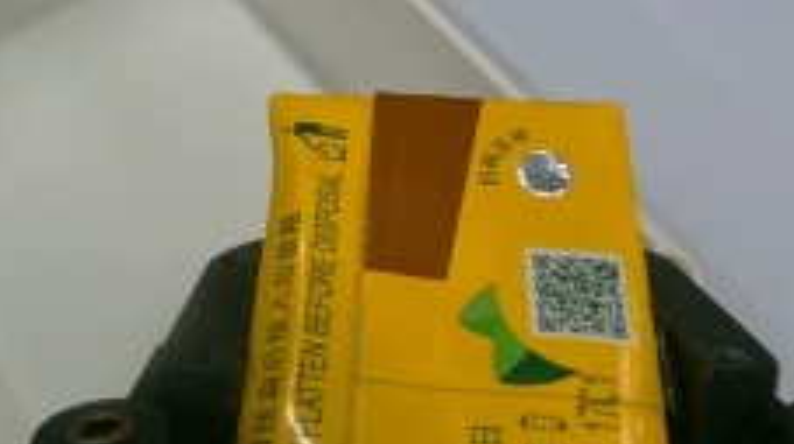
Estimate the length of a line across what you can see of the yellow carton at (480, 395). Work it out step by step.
Real span ≈ 4.2 cm
Edge pixels: (246, 395), (659, 395)
Apparent span = 659 - 246 = 413 px
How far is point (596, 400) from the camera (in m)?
0.077
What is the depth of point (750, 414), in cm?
7.8
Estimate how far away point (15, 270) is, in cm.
30.1
